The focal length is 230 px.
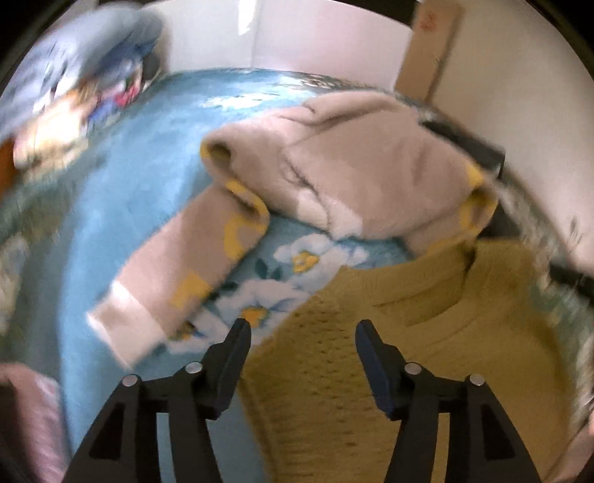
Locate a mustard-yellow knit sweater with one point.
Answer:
[409, 355]

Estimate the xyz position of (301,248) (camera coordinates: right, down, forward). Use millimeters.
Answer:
(4, 7, 221)

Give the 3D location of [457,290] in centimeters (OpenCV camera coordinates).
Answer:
(16.3, 4.6, 18.7)

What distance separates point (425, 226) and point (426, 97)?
2.77 meters

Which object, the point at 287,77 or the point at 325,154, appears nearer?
the point at 325,154

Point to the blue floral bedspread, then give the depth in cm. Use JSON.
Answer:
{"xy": [121, 208], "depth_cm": 23.1}

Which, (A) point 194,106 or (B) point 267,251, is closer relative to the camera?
(B) point 267,251

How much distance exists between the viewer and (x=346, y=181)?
23.6cm

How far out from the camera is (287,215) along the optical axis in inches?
9.62

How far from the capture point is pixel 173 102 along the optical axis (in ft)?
1.58

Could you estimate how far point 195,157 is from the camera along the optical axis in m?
0.30

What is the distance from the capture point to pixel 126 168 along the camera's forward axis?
0.934ft

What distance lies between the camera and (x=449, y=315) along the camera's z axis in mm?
172

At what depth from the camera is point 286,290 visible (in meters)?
0.19

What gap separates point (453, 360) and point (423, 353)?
0.03 metres

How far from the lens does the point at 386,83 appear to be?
1.27 metres

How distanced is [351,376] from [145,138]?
500 mm

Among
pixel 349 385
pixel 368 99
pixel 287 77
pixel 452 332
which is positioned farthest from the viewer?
pixel 287 77

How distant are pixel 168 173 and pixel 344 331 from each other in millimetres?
296
